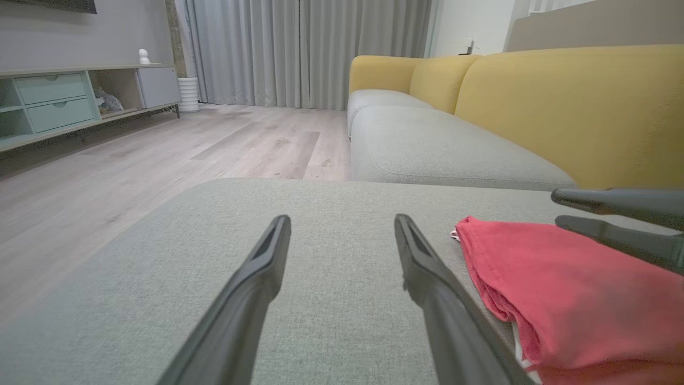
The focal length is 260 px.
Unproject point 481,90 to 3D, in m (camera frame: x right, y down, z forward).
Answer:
(0.694, -0.566, 1.278)

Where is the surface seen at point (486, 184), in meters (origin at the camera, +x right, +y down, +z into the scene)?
(0.350, -0.047, 0.627)

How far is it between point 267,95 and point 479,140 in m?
3.368

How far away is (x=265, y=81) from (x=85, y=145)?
227.4 centimetres

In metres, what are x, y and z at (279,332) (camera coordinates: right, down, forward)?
(-0.047, 0.099, 0.197)

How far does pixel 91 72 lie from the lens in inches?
74.34

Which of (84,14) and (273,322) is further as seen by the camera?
(84,14)

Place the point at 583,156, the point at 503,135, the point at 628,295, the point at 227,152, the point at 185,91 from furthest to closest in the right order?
the point at 185,91 > the point at 227,152 > the point at 503,135 > the point at 583,156 > the point at 628,295

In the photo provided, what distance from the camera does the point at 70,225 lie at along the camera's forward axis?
91.8cm

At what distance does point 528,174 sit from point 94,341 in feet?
2.685

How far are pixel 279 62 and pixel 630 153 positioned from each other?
363.9cm

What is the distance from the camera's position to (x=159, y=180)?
1309mm

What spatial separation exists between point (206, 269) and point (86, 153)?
2.088 m

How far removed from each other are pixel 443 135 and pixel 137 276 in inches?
34.28

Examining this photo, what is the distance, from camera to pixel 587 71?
702 millimetres

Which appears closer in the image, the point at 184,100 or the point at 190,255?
the point at 190,255

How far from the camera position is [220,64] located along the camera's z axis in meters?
3.403

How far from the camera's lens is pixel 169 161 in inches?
60.93

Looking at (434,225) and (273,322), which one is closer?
(273,322)

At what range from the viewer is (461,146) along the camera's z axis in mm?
741

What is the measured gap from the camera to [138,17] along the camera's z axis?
7.706 ft

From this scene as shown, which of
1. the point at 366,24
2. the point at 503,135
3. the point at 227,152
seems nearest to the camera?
the point at 503,135

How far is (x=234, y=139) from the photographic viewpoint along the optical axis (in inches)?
80.50
